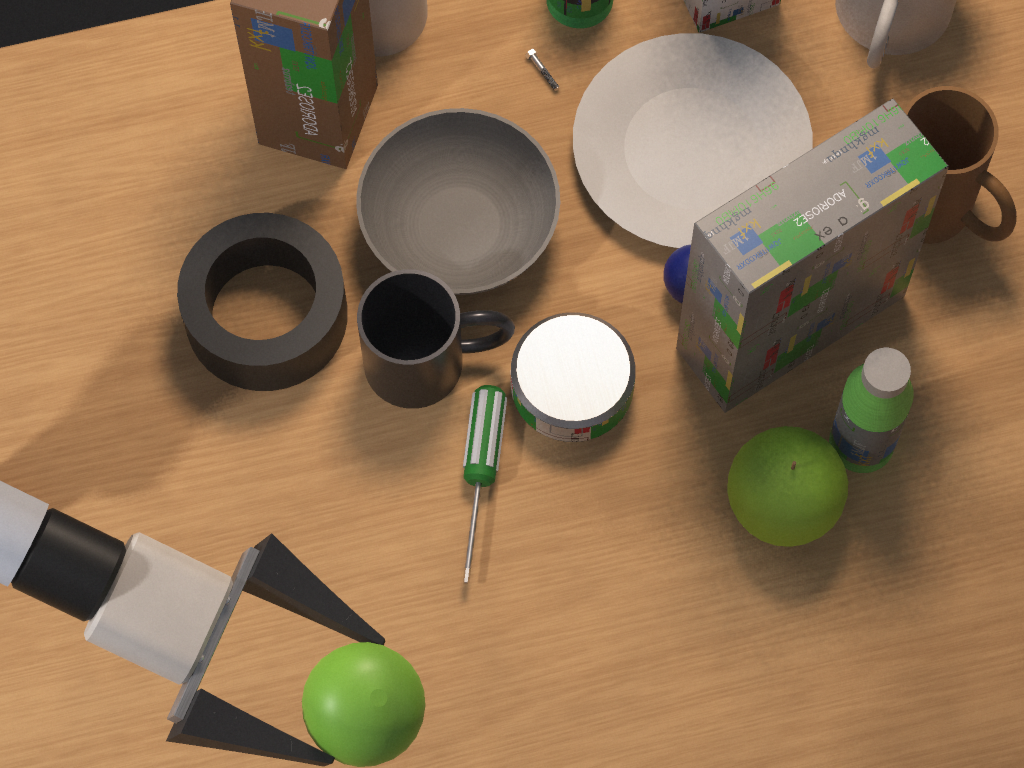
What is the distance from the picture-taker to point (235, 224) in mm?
1855

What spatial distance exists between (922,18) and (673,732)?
0.538 meters

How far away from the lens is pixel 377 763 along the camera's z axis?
56.45 inches

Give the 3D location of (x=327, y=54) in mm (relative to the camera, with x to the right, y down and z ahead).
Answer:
(-121, -215, 1762)

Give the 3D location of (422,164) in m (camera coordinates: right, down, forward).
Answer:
(-0.063, -0.155, 1.909)

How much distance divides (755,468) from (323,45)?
395 millimetres

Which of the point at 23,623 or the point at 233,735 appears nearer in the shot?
the point at 233,735

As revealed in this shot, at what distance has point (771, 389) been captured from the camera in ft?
6.106

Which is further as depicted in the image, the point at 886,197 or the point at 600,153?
the point at 600,153

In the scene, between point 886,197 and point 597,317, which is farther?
point 597,317

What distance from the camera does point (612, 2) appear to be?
196.4cm

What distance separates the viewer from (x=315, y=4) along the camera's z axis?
68.38 inches

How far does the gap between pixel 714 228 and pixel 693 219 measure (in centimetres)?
22.4

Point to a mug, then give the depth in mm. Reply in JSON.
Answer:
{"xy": [419, 337], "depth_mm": 1871}

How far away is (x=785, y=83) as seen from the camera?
6.324ft

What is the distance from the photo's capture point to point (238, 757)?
1769 mm

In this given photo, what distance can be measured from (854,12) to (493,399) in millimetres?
389

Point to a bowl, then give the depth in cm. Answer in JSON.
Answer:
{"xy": [459, 199], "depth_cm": 190.9}

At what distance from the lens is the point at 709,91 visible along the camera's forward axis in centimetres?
194.0
